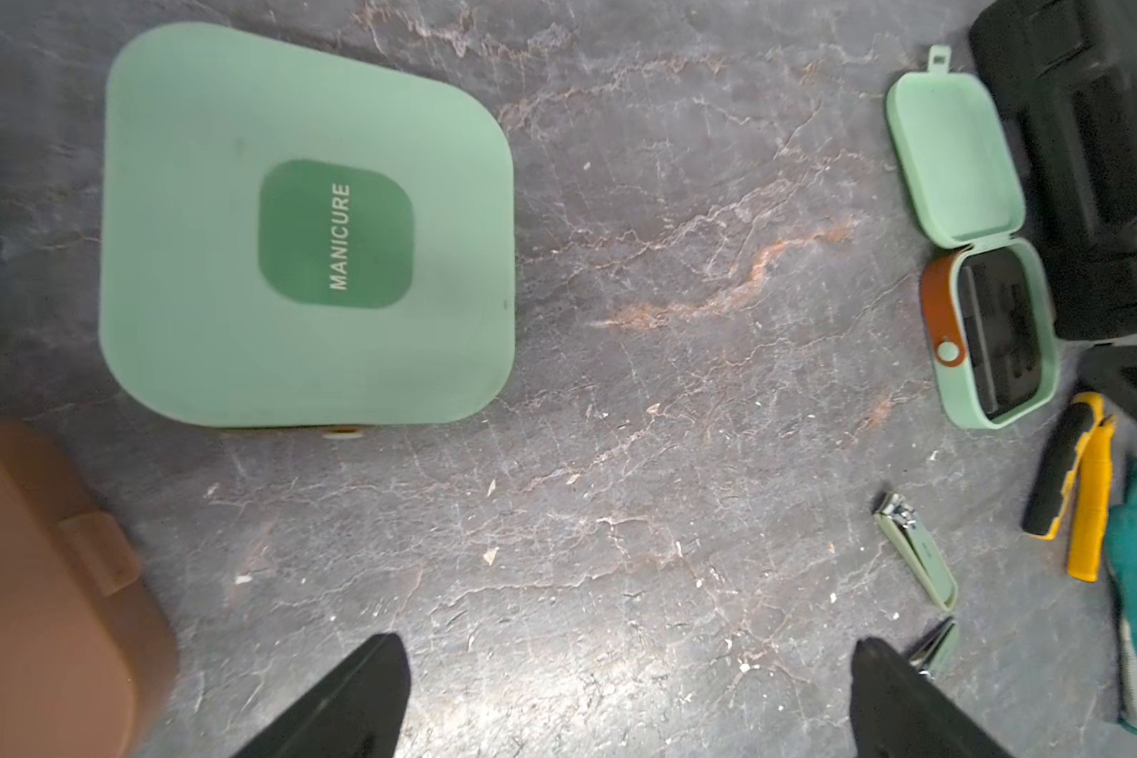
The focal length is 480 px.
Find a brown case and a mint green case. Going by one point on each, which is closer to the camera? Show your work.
Brown case: pixel (52, 640), depth ~ 11.4 cm
Mint green case: pixel (310, 178), depth ~ 14.2 cm
Comparison: 11.4 < 14.2
Closer: brown case
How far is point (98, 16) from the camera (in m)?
0.145
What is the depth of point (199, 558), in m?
0.148
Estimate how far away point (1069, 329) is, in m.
0.356
